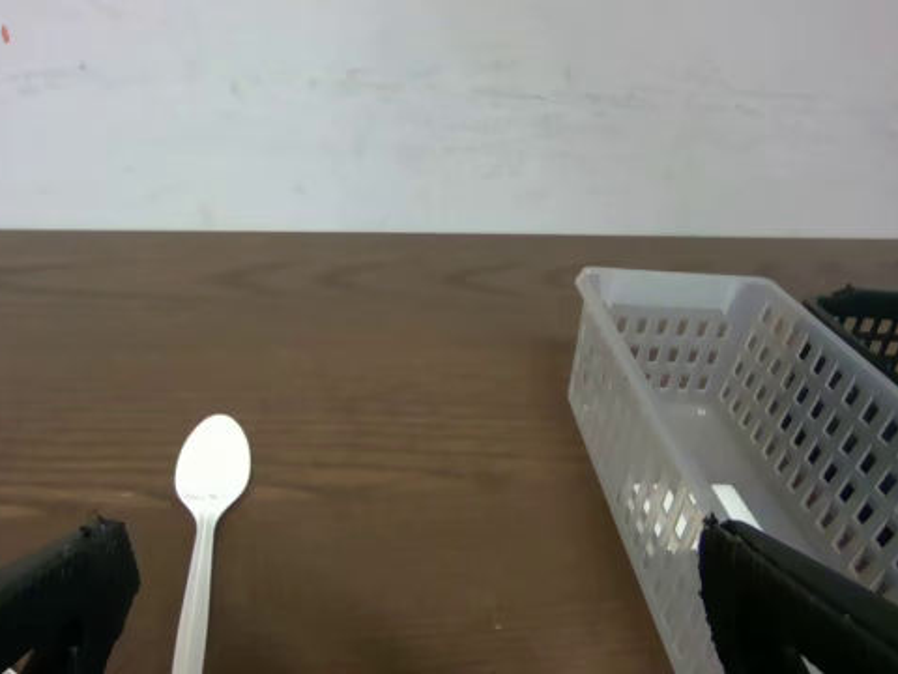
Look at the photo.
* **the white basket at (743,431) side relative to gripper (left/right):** Right.
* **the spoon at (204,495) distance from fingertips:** 238 mm.
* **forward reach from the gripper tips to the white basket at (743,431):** 247 mm.
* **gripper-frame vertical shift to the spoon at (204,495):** Down 133 mm.
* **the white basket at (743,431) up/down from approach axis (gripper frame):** Down 149 mm.
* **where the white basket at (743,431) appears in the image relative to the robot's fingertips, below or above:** Above.
